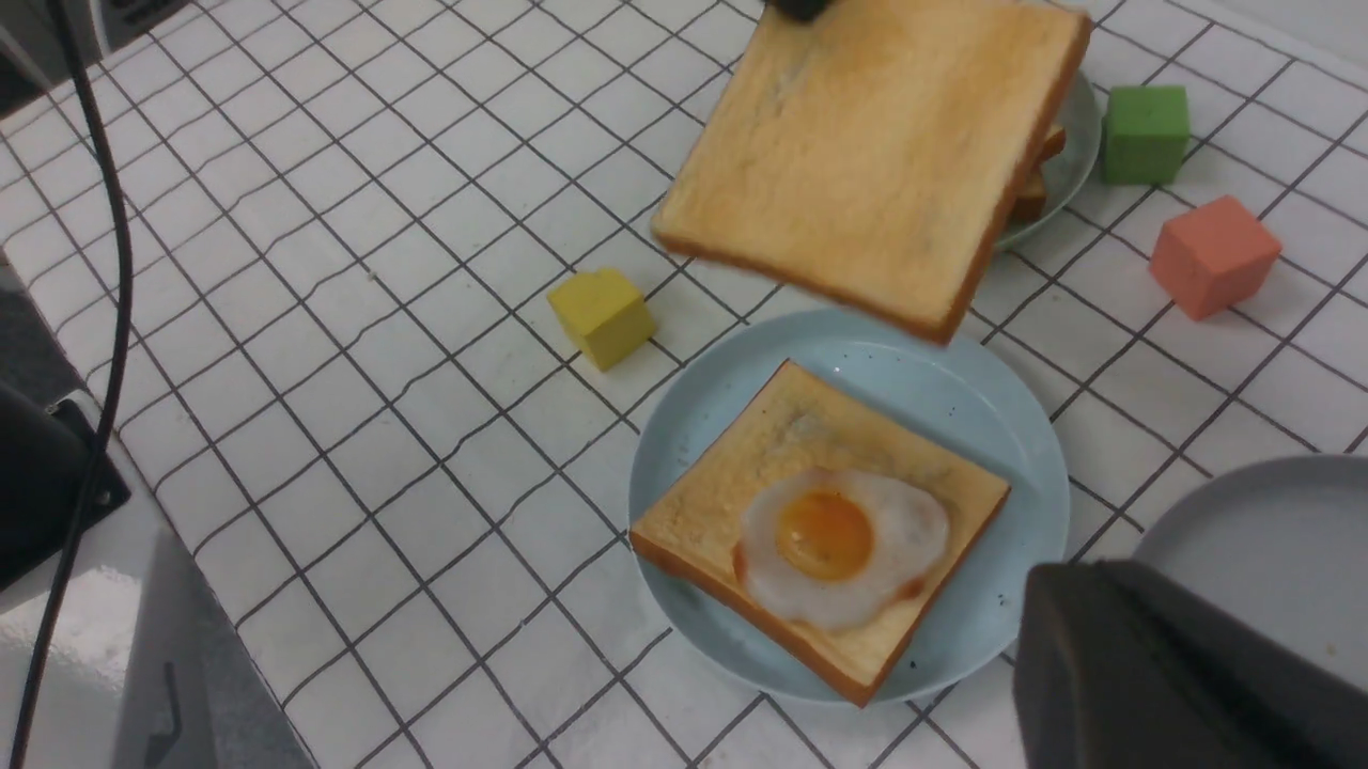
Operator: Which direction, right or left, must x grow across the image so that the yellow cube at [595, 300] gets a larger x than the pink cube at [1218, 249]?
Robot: Left
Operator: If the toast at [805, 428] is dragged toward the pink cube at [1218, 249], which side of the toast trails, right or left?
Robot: Left
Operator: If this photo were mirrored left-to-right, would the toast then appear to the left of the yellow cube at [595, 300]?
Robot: Yes
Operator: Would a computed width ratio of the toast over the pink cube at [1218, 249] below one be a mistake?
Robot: Yes
